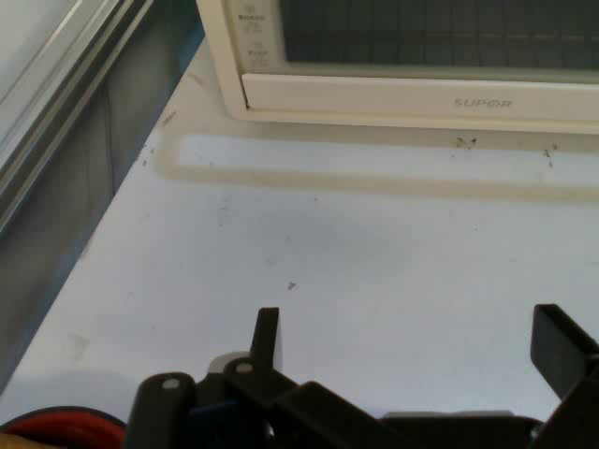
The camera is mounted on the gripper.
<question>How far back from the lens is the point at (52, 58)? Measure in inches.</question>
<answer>~24.0 in</answer>
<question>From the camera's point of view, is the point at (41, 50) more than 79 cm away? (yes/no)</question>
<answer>no</answer>
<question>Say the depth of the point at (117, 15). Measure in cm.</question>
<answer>~67.8 cm</answer>
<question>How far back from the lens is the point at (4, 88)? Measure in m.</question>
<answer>~0.567 m</answer>
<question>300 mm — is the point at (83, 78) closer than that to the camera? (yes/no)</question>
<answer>no</answer>
